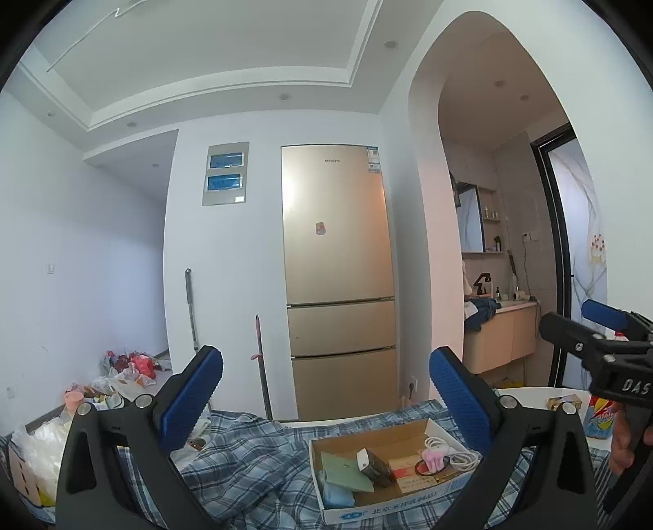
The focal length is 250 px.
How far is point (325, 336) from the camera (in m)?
1.153
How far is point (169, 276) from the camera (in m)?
1.547
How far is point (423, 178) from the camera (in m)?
1.336
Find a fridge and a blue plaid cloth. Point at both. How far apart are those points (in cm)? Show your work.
Fridge: pixel (336, 236), depth ≈ 118.2 cm
Blue plaid cloth: pixel (250, 477), depth ≈ 28.2 cm
Offset across the image ≈ 52.5 cm
Depth offset = 118.2 − 28.2 = 90.0 cm
Total distance = √(offset across the image² + depth offset²) = √(52.5² + 90.0²) = 104.2 cm
